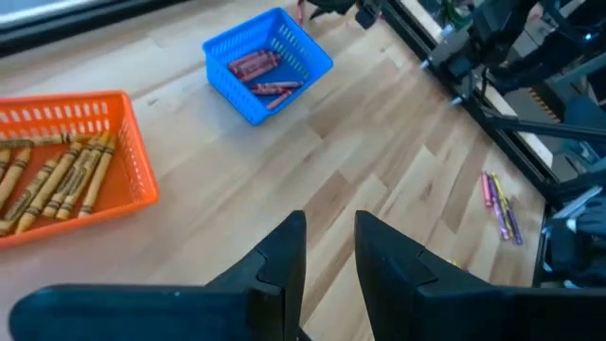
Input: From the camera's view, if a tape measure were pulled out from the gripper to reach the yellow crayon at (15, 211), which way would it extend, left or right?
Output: left
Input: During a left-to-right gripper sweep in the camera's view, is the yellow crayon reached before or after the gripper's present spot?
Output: before
